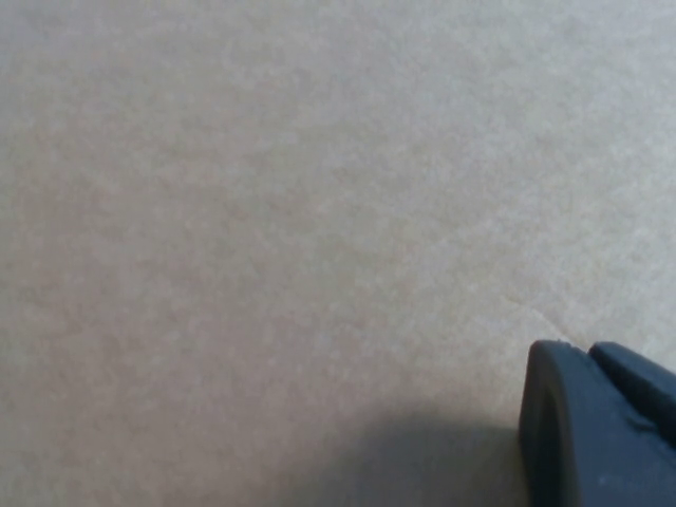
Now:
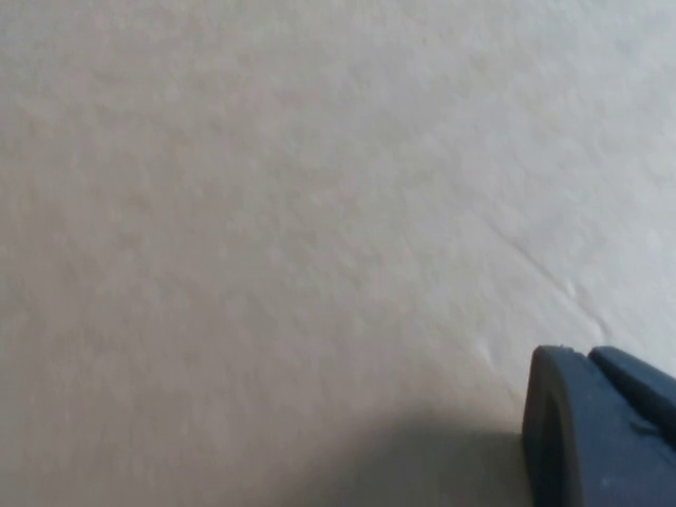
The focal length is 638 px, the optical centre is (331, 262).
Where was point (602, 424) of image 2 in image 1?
on the gripper
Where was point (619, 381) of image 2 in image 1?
on the gripper
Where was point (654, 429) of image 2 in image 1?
on the gripper
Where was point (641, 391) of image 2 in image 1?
on the gripper
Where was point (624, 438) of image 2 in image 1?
on the gripper
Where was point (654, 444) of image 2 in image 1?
on the gripper
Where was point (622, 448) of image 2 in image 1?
on the gripper
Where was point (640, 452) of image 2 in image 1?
on the gripper
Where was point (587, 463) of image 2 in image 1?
on the gripper
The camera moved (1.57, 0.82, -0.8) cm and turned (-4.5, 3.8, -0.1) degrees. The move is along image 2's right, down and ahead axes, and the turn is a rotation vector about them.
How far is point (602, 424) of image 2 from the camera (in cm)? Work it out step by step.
Same point in image 1: it moves with the camera, so can't triangulate
Estimated depth ≈ 8.4 cm
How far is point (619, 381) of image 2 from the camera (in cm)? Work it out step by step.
Same point in image 1: it moves with the camera, so can't triangulate
Estimated depth ≈ 9.8 cm
